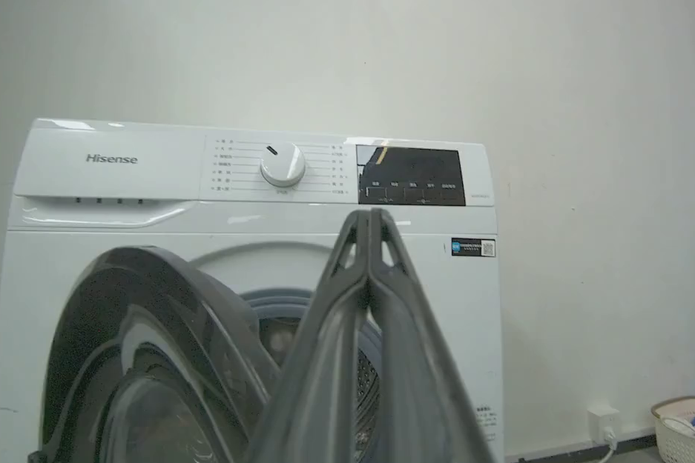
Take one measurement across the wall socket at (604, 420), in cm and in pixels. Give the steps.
True span ≈ 11.4 cm
Edges: (604, 404), (604, 444)
Apparent span = 444 - 404 = 40 px
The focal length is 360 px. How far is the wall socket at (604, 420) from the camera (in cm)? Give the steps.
Distance from the camera = focal length × true span / apparent span = 360 × 11.4 / 40 = 102.6 cm
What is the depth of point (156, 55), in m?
0.976
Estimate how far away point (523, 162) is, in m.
1.128
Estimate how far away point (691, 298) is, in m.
1.194
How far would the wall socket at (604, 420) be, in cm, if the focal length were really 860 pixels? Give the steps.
Distance from the camera = focal length × true span / apparent span = 860 × 11.4 / 40 = 245.1 cm
